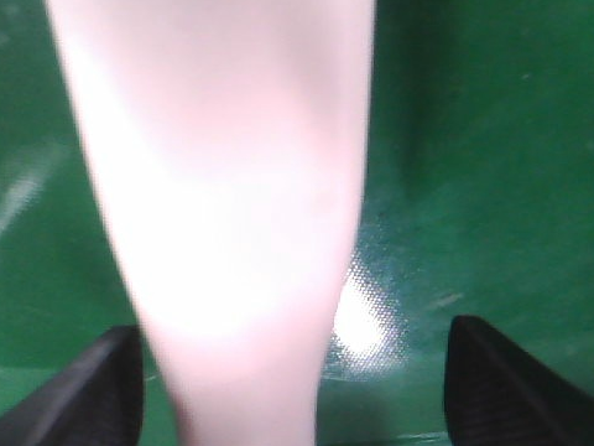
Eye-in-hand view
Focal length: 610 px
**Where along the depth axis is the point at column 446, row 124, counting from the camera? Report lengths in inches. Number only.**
5.4

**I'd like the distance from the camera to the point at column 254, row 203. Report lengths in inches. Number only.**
3.5

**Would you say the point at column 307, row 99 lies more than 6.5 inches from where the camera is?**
no

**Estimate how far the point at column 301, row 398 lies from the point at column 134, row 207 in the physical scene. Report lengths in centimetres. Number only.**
4.6

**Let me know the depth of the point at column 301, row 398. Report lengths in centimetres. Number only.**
10.9

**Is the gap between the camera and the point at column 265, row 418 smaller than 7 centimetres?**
no

